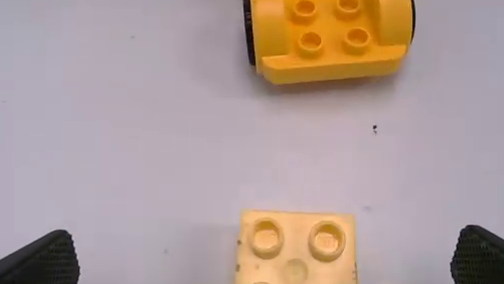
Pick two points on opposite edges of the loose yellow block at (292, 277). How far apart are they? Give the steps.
Actual size ≈ 3.1 cm
Edges: (234, 277), (357, 277)
Size in pixels = 357 - 234 = 123 px
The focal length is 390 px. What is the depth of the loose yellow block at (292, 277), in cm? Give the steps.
Distance from the camera = focal length · actual size / size in pixels = 390 · 3.1 / 123 = 9.8 cm
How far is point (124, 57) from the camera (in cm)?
16.6
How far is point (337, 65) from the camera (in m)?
0.136
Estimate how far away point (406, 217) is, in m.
0.127
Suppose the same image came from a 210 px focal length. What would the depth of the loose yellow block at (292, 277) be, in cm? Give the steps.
Distance from the camera = focal length · actual size / size in pixels = 210 · 3.1 / 123 = 5.3 cm
